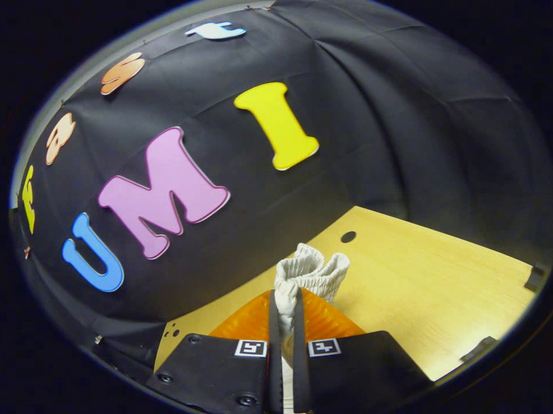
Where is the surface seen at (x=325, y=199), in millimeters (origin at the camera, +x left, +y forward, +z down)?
(-168, 613, -31)

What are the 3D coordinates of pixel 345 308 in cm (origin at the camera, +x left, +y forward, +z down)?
(-14.0, 30.5, 23.6)

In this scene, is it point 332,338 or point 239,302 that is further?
point 239,302

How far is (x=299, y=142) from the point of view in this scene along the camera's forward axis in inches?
21.52

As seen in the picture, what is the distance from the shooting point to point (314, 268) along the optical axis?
16.2 cm

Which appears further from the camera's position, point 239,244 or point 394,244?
point 239,244

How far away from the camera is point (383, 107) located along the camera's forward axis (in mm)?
532

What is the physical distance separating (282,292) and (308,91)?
676mm

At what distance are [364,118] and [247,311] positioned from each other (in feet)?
2.487

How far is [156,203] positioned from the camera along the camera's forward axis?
1.560 ft

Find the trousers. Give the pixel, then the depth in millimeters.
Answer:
(312, 270), 161 millimeters

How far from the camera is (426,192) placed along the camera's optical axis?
50.5cm

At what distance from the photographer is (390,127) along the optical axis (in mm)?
559

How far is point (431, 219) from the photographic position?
0.506 meters

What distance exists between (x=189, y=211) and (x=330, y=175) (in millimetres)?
472

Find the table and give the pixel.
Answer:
[433,287]

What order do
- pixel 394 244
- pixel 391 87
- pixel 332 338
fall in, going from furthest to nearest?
pixel 391 87 > pixel 394 244 > pixel 332 338

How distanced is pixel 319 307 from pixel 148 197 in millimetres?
569

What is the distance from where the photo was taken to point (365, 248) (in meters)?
0.444
